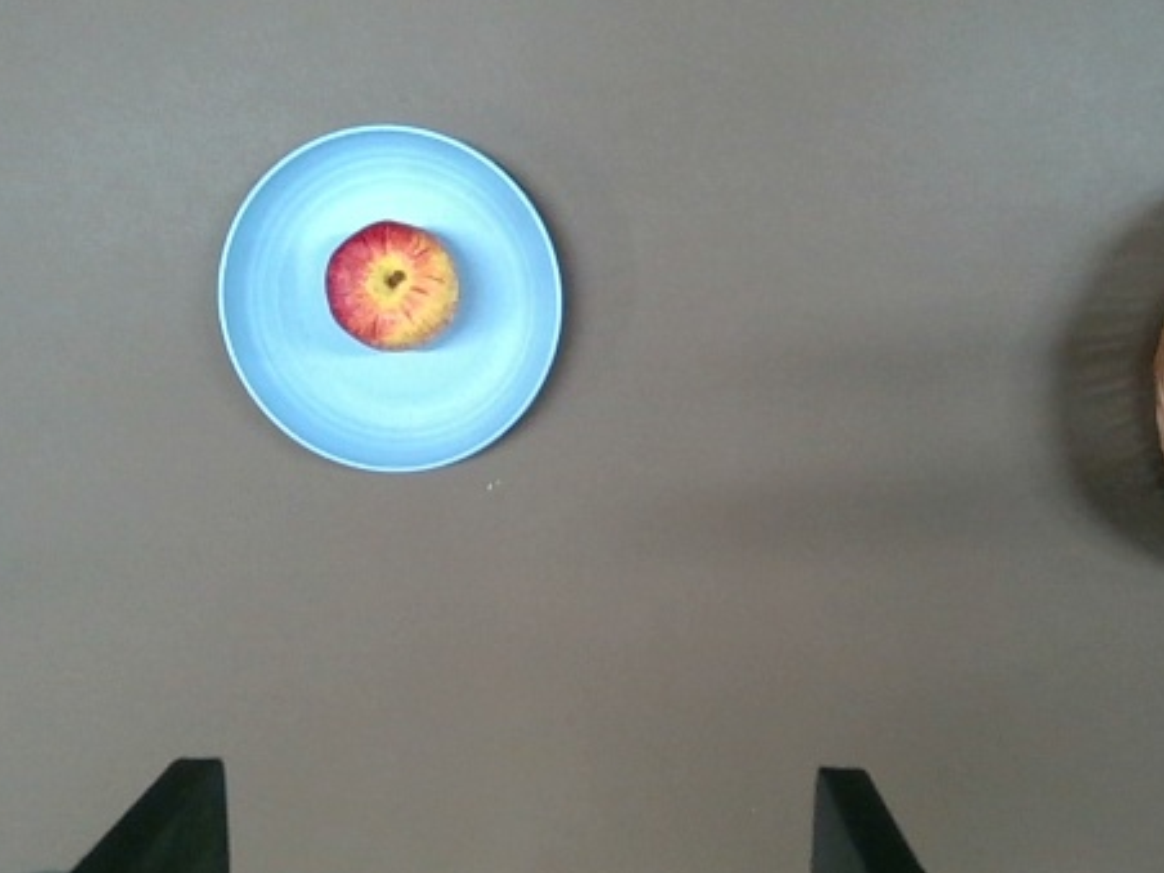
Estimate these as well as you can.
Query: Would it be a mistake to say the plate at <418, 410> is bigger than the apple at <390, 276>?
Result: no
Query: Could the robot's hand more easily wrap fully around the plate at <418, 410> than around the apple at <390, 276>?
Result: no
